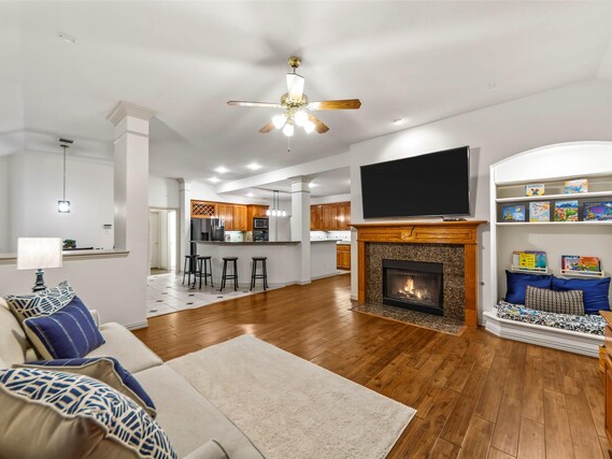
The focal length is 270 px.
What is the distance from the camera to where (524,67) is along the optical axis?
104 inches

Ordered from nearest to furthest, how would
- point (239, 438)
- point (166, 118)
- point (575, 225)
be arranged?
point (239, 438), point (575, 225), point (166, 118)

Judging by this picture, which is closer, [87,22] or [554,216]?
[87,22]

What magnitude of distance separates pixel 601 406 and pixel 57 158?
855 cm

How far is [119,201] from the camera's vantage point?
358 cm

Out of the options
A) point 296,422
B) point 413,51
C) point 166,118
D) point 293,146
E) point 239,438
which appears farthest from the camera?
point 293,146

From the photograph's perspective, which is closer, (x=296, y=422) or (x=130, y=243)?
(x=296, y=422)

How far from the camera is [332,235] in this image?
10.4 metres

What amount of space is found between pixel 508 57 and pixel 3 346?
13.6 ft

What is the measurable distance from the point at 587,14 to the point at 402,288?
140 inches

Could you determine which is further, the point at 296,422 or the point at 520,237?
the point at 520,237

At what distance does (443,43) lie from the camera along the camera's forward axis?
7.57 feet

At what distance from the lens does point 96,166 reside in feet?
19.6

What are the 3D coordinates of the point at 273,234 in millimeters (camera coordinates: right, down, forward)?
(-1312, 226, 10733)

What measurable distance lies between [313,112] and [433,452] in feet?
11.9

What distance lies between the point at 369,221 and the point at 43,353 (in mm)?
4156

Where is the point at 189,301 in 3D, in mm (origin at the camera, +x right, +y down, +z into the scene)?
(-2158, 1339, 4921)

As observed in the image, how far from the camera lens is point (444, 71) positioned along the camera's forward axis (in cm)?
270

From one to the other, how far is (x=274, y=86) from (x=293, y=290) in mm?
4070

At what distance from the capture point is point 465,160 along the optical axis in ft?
11.5

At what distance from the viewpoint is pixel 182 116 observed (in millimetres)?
3688

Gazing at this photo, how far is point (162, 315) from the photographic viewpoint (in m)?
4.10

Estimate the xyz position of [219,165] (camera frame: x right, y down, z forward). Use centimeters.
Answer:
(-201, -150, 620)
